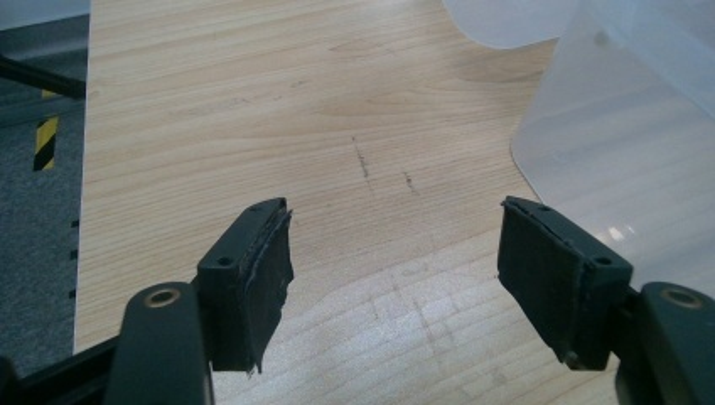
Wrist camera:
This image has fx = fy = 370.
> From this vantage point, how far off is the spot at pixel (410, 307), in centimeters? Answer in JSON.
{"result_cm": 16.5}
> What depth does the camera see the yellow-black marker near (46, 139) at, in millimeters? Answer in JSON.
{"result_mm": 982}
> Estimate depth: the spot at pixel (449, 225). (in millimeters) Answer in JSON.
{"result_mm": 185}
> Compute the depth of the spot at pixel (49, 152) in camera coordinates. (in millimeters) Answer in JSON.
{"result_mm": 958}
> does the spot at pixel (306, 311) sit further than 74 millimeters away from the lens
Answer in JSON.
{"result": true}
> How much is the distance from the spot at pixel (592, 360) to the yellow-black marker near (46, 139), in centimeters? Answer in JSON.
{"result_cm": 128.8}
